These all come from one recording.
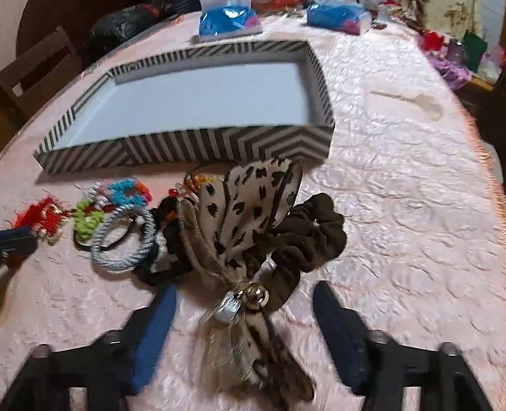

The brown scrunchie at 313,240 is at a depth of fifteen centimetres.
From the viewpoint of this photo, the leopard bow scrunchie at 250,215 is thirteen centimetres away.
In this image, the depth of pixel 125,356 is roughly six centimetres.
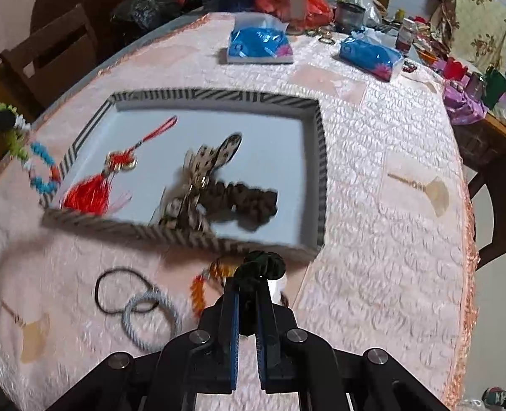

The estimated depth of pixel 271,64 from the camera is forty-seven centimetres.
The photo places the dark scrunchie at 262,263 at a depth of twelve centimetres.
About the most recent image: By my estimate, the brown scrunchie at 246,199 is twenty-six centimetres from the camera.
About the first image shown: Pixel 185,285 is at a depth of sixteen centimetres.
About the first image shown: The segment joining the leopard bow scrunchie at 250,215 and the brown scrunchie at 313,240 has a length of four centimetres.
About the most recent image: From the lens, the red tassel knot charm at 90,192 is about twenty-seven centimetres away.
